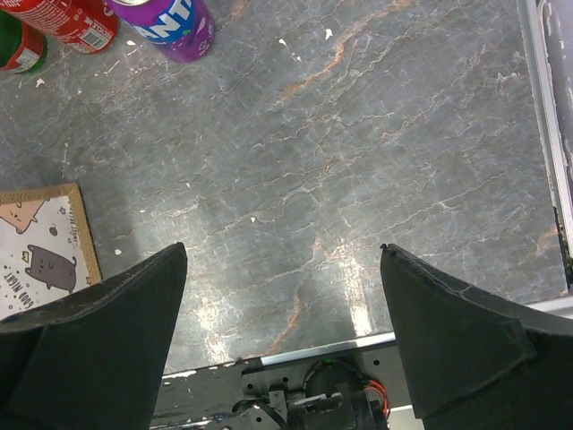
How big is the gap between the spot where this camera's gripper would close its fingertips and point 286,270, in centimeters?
23.3

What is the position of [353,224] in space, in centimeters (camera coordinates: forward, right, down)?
(37.0, 7.1, 0.9)

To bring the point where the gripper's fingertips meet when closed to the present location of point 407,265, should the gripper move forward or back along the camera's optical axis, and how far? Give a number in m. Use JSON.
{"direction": "back", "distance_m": 0.034}

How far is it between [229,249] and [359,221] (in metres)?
0.142

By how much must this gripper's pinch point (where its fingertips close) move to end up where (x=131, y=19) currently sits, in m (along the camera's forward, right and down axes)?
(0.115, -0.117, -0.168)

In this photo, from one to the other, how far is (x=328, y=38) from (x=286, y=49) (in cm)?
4.3

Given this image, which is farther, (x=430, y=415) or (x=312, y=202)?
(x=312, y=202)

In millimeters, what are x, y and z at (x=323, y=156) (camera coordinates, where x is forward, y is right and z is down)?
(365, 39, -62)

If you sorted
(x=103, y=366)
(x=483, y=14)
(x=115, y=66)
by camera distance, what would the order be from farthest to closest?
1. (x=115, y=66)
2. (x=483, y=14)
3. (x=103, y=366)

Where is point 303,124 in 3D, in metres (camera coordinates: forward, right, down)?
(0.363, 0.017, -0.095)

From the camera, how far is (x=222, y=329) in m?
0.390

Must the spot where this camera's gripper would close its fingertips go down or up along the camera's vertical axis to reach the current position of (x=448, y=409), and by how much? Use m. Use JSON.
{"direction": "down", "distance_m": 0.031}

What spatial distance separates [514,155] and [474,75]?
9.0 cm

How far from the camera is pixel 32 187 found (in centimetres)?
38.9

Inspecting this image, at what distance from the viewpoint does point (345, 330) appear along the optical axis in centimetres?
38.1

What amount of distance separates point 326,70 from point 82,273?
0.347 metres

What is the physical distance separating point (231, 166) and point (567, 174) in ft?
1.137

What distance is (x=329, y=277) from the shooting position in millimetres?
377

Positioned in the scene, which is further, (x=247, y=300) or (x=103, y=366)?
(x=247, y=300)

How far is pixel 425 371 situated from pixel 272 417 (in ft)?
1.115

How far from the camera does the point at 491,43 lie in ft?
1.128

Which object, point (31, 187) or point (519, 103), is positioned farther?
point (31, 187)

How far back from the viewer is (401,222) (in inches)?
14.41

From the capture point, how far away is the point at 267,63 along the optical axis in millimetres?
360

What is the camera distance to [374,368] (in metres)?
0.372

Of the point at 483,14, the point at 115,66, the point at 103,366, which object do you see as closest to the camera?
the point at 103,366

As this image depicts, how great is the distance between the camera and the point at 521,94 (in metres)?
0.346
